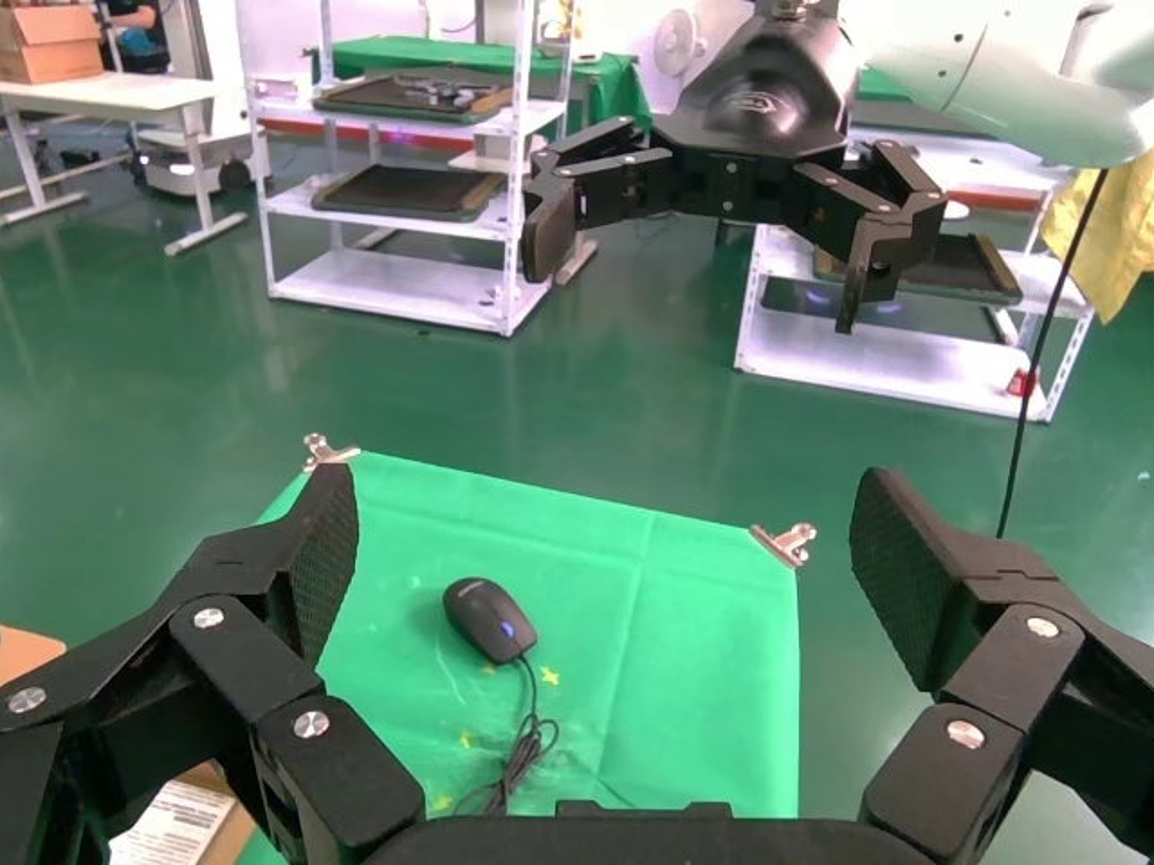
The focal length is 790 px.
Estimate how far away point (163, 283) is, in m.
2.87
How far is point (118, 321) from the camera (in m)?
2.61
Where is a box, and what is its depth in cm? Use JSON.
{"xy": [36, 40], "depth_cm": 282.1}
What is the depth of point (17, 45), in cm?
278.1
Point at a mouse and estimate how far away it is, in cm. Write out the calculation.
Location: (489, 620)
Edges: (467, 640), (510, 596)
Span in the image = sqrt((510 - 467)**2 + (640 - 596)**2) = 62 px
Physical span ~ 5.8 cm
Distance = focal length * physical span / span in the image = 790 * 5.8 / 62 = 73.9 cm
